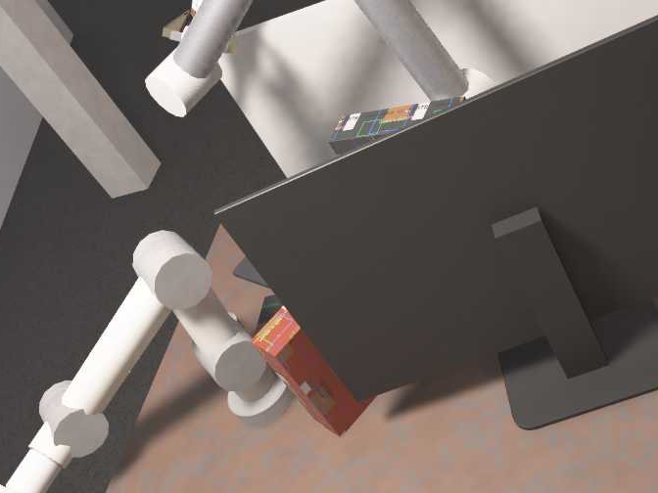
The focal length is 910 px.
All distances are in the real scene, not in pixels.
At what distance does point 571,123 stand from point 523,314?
0.923 ft

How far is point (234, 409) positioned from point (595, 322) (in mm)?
558

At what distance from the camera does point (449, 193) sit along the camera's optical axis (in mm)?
1022

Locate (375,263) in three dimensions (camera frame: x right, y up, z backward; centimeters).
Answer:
(5.5, -2.0, -108.6)

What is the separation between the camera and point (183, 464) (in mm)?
1432

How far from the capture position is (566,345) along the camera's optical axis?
3.766 feet

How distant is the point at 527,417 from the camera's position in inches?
46.33

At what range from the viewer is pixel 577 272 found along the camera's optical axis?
110.4cm

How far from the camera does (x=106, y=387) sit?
134.5 cm

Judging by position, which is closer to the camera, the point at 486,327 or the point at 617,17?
the point at 486,327

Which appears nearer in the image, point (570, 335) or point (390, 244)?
point (390, 244)

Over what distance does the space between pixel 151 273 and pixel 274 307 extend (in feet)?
1.041

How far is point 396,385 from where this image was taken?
48.33 inches

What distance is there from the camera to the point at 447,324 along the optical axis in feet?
3.789

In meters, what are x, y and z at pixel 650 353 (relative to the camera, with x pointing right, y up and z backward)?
(0.407, -0.136, -1.156)

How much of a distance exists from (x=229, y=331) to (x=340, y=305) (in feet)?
0.862

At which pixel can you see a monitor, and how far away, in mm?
(531, 220), 1024 mm
